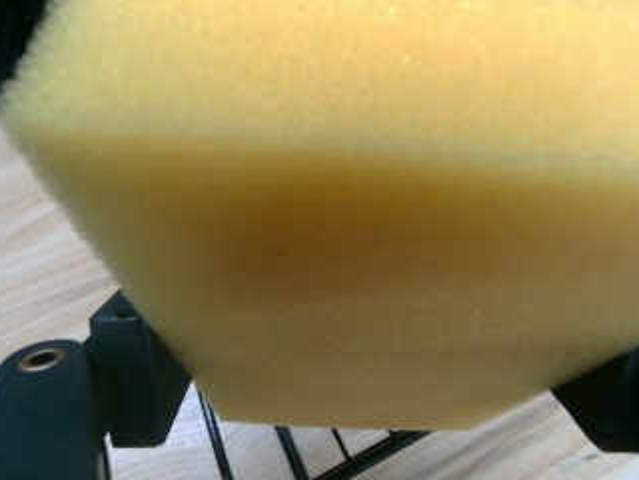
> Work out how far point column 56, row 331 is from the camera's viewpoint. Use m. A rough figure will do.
It's about 0.22 metres away.
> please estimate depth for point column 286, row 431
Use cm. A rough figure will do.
18 centimetres from the camera.
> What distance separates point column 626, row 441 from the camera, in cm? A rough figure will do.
I'd estimate 7 centimetres.
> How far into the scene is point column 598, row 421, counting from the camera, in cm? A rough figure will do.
About 8 centimetres from the camera.
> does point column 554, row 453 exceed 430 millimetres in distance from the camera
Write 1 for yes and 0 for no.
0
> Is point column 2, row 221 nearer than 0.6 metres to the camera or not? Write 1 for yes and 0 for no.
1
